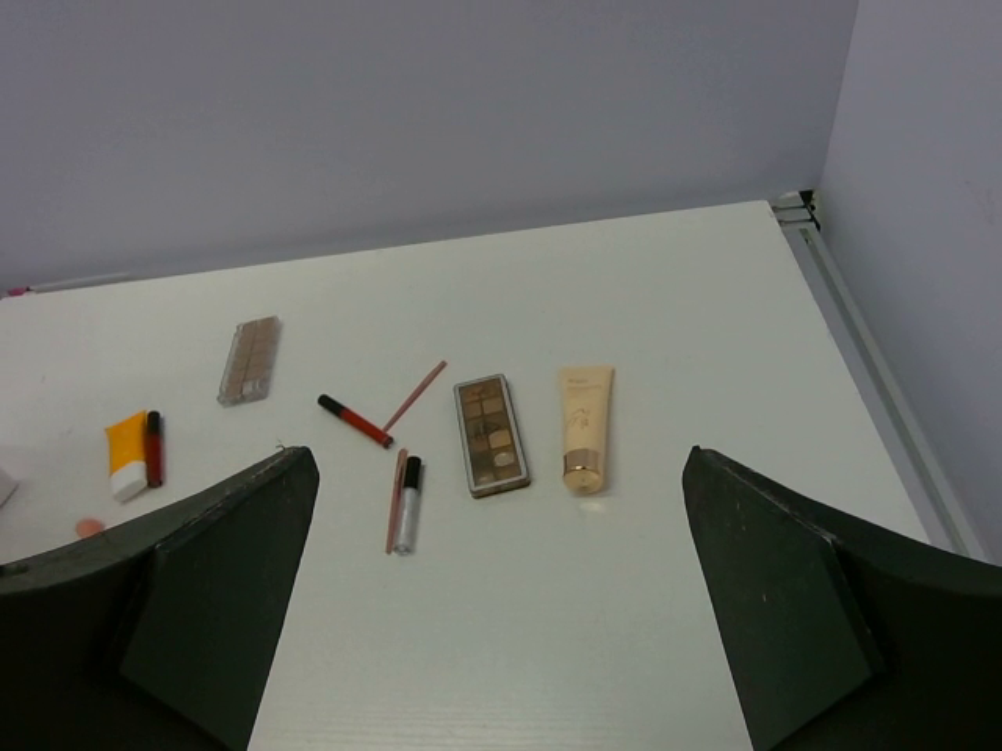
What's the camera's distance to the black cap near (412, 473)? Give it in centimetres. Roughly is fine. 54 cm
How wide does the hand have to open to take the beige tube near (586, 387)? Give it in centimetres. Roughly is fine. 4 cm
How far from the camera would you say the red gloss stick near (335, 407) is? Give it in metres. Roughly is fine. 0.61 m
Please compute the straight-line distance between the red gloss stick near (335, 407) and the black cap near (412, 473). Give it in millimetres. 125 mm
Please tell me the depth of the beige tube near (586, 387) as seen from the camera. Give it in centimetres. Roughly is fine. 56 cm
